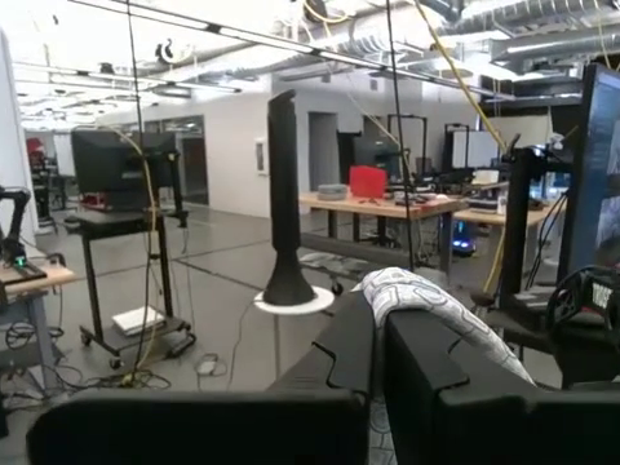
Q1. Which one is more distant from the lens: the point at (164, 344) or the patterned garment located at (420, 296)?
A1. The point at (164, 344)

Q2. Estimate the camera's range to the point at (120, 304).
A2. 3.54 metres

Q3. When you look at this photo, can you tell me which of the two, the point at (572, 218) or the point at (149, 200), is positioned farther away from the camera that took it?
A3. The point at (149, 200)

